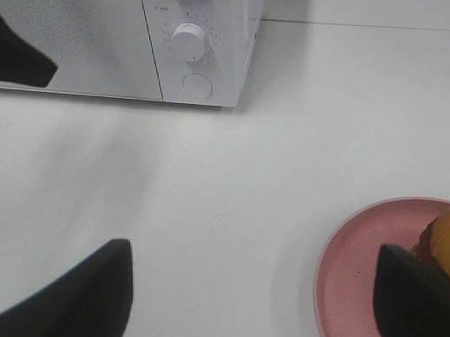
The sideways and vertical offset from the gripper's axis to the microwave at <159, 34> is 10.1 centimetres to the left and 3.7 centimetres up.
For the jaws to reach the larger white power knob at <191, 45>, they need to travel 6.7 centimetres to the left, 2.8 centimetres up and 37.1 centimetres forward.
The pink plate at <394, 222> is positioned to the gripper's right.
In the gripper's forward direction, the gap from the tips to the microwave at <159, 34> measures 38.8 centimetres.
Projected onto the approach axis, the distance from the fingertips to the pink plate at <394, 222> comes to 25.5 centimetres.
